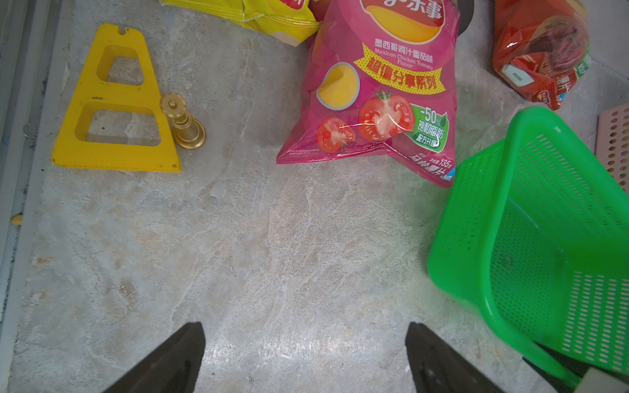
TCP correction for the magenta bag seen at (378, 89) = right 0.066 m, up 0.086 m
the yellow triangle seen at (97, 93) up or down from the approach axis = up
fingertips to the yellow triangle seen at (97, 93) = 0.261 m
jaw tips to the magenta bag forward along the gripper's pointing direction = 0.160 m
